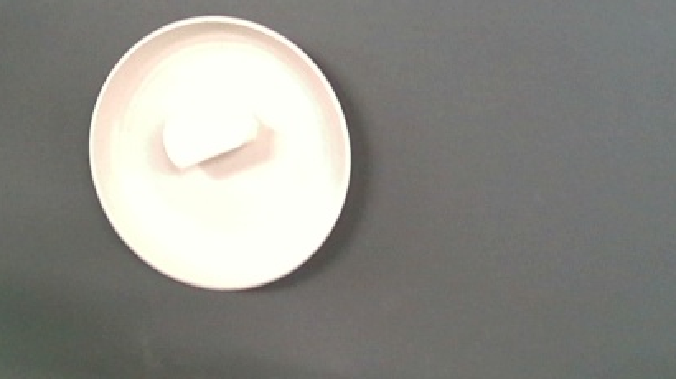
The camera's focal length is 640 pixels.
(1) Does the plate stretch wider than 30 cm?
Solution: no
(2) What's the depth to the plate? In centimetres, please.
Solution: 44.8 cm
